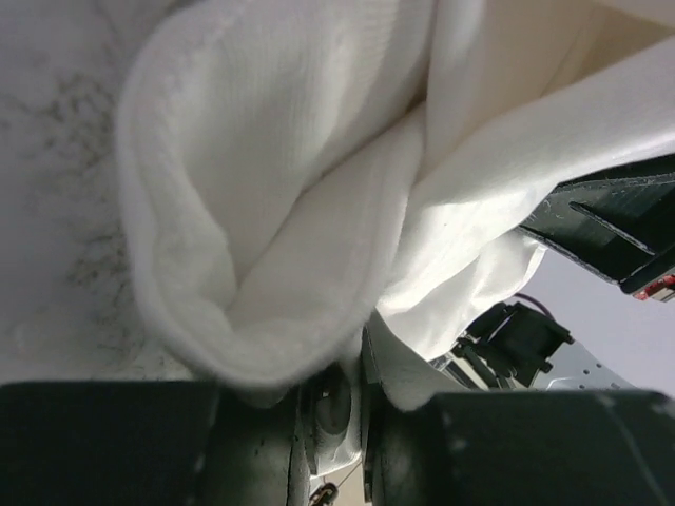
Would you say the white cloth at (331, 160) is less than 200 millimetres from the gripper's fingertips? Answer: yes
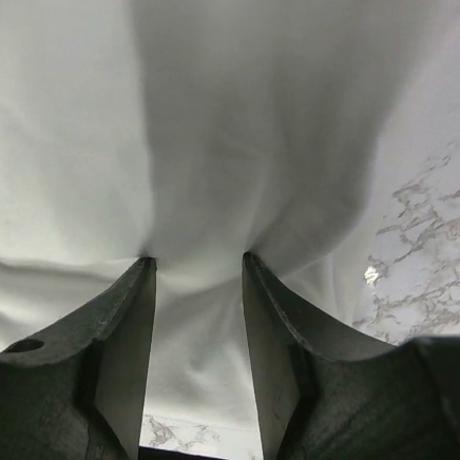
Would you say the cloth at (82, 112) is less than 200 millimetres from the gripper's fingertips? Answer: yes
